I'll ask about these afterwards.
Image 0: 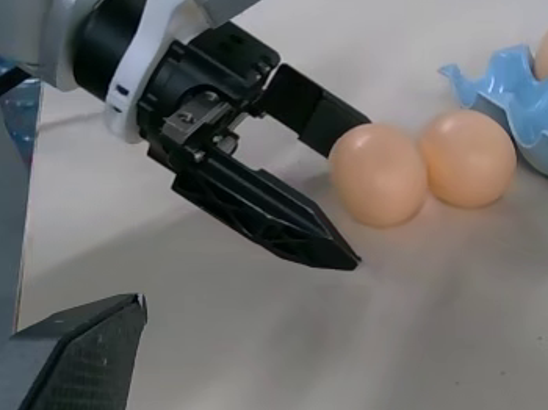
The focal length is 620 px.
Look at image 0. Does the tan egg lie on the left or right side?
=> Right.
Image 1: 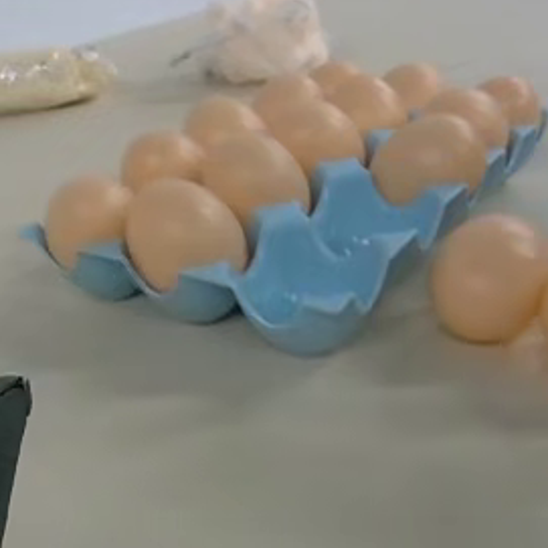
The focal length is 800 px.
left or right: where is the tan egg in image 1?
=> Left.
